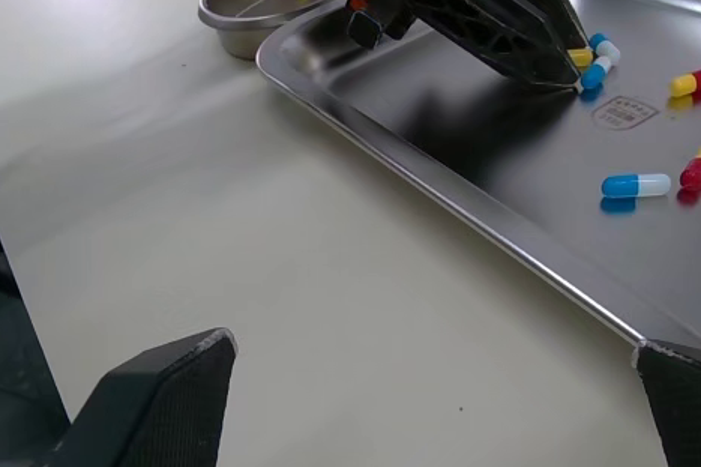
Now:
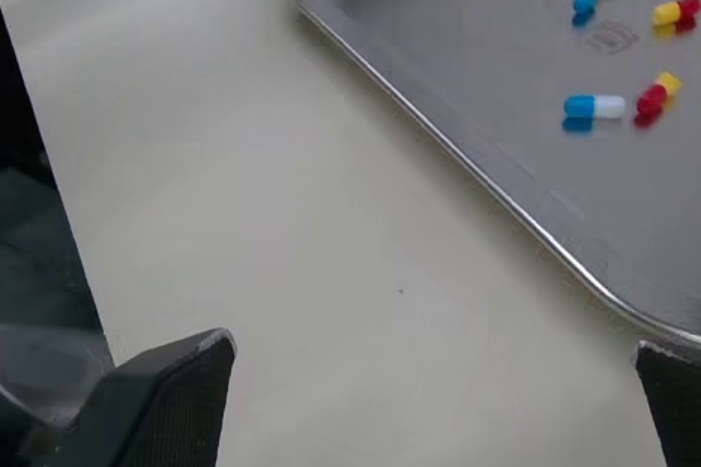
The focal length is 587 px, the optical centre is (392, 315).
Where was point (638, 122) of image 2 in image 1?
[682, 198]
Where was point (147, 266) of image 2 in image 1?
hidden
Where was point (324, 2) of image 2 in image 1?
[314, 87]
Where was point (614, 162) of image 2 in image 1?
[671, 244]
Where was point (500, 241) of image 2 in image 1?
[563, 343]
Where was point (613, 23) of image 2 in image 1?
[625, 97]
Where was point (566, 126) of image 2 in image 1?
[605, 207]
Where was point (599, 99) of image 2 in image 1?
[642, 178]
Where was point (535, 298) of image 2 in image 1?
[623, 411]
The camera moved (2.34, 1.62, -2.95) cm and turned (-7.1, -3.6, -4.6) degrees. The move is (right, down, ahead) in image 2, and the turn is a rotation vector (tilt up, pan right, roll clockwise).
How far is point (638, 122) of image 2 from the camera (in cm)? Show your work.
Match in image 1: (682, 198)
Lens distortion: small
Corrected for the turn = (682, 198) rotated by (7.1, 3.6, 4.6) degrees = (752, 142)
Shift in x = 752 - 638 = 114 px
Pixels from centre = 752 - 392 = 360 px
Depth = (focal length * move right - pixels from centre * move ahead) / shift = (587 * 2.34 - 360 * (-2.95)) / 114 = (1373.58 - (-1062)) / 114 = 2435.58 / 114 = 21.4 cm
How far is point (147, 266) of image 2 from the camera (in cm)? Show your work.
Match in image 1: hidden, so can't triangulate
Depth by eye ≈ 21.4 cm
